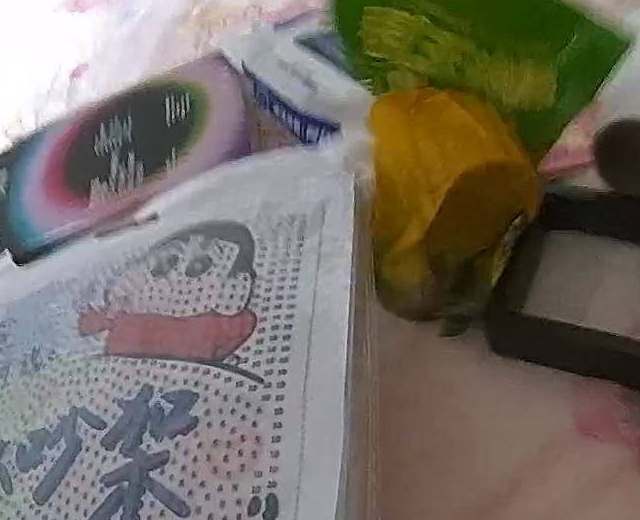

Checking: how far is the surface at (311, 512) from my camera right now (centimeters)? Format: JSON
{"result_cm": 10.0}
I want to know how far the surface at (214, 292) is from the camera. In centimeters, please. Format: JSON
{"result_cm": 14.5}
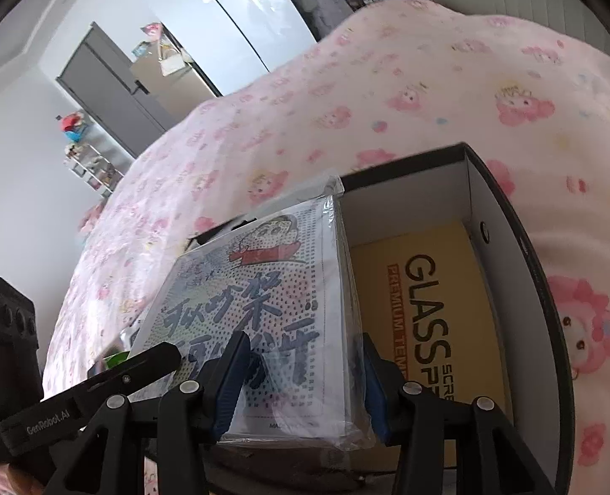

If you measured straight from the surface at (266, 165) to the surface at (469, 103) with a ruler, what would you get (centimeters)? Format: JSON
{"result_cm": 36.9}
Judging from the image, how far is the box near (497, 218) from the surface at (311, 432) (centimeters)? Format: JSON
{"result_cm": 17.5}
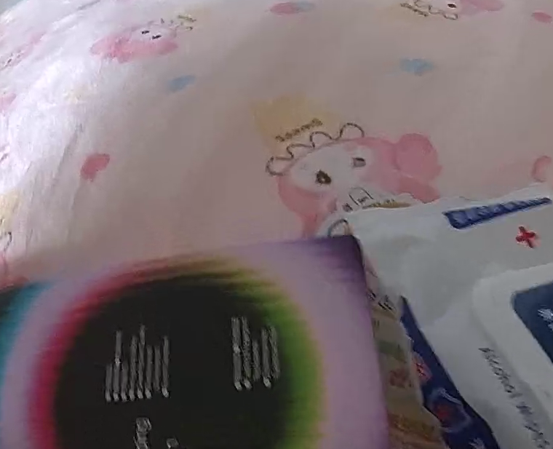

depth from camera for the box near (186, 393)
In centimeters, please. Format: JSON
{"result_cm": 12.5}
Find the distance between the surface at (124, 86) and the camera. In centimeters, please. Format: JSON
{"result_cm": 27.1}
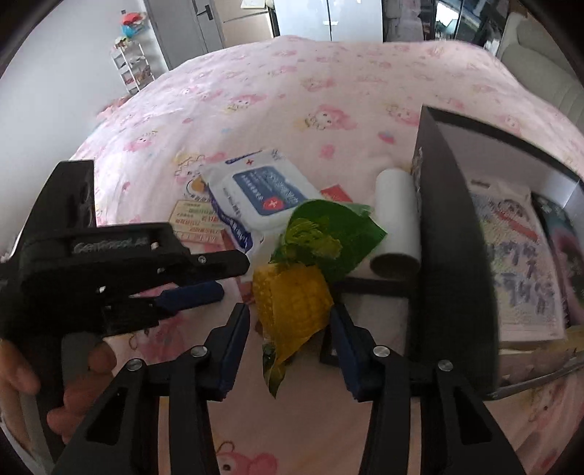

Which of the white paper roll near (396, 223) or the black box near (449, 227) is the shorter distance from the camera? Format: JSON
{"result": "black box"}
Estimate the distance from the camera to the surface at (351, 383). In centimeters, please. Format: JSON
{"result_cm": 6.9}
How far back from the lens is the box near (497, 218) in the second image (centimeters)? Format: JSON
{"result_cm": 14.6}
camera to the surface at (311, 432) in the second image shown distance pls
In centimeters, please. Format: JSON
{"result_cm": 8.0}
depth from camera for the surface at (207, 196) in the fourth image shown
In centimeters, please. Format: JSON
{"result_cm": 24.4}
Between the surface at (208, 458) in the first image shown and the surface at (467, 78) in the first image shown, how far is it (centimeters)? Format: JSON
{"result_cm": 14.3}
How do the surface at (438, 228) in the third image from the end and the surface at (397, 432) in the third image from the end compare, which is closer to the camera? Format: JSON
{"result": "surface at (397, 432) in the third image from the end"}
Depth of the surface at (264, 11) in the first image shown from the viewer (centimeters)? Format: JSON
{"result_cm": 38.6}
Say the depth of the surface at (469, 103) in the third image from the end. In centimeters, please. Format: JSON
{"result_cm": 25.7}
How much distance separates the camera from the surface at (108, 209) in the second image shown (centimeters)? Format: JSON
{"result_cm": 101.5}
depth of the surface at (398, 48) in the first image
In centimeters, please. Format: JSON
{"result_cm": 19.5}
